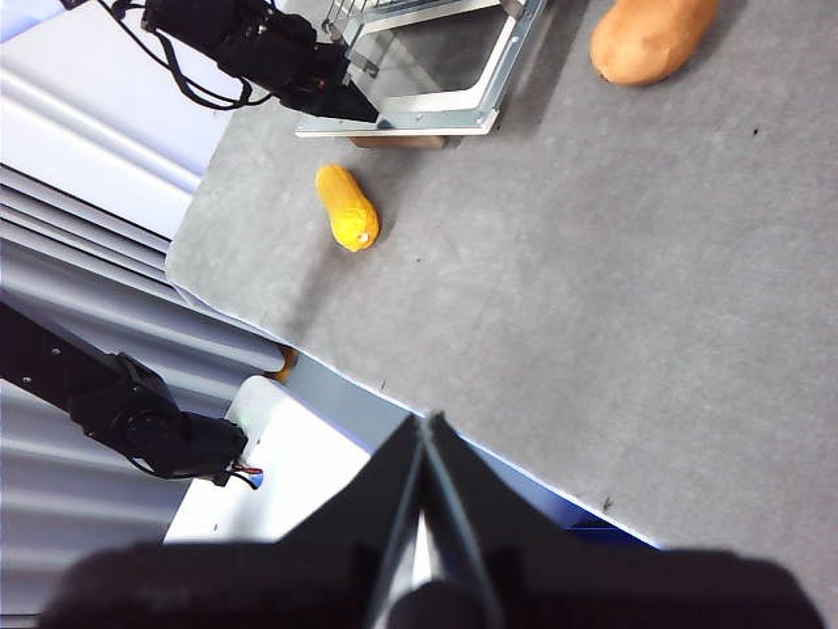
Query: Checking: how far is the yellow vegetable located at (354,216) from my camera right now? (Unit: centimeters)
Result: 55.8 cm.
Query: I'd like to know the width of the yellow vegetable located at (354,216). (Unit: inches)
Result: Somewhere near 1.6 in.
